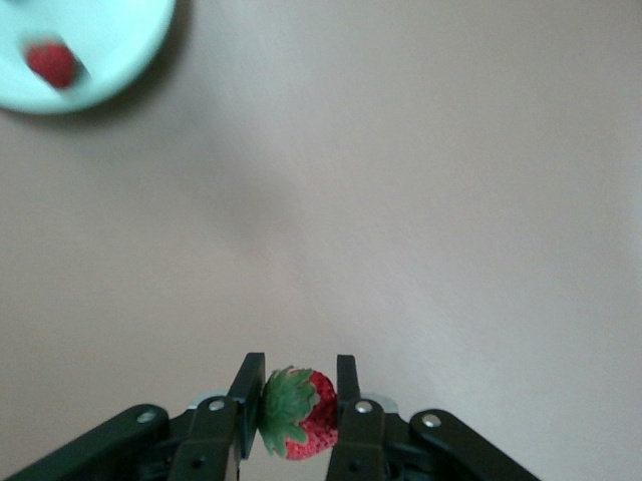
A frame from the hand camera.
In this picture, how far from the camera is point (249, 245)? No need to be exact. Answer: 32 cm from the camera.
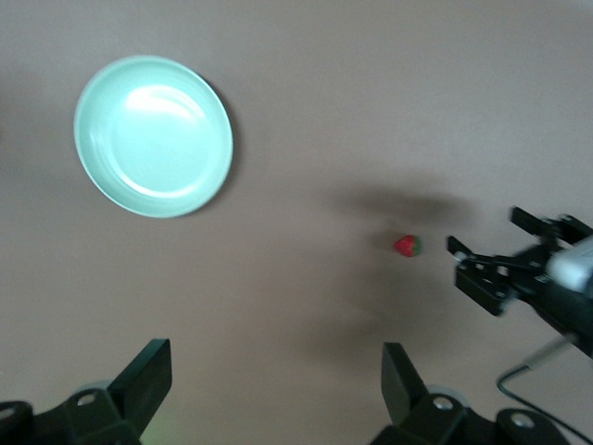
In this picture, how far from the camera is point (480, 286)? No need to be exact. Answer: 33 cm from the camera.
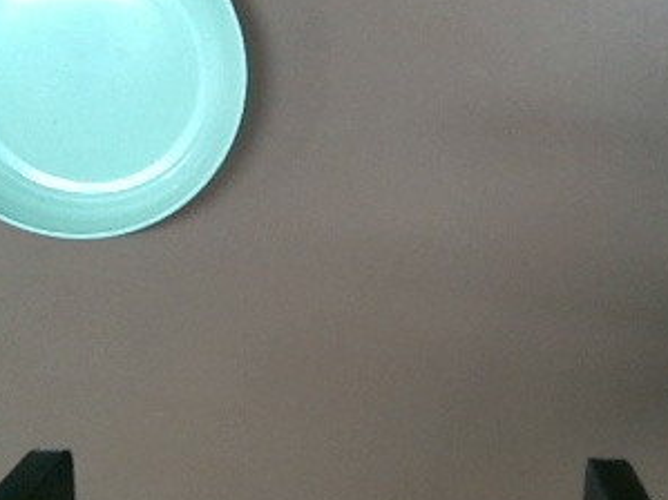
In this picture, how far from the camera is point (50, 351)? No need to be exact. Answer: 57 cm from the camera.
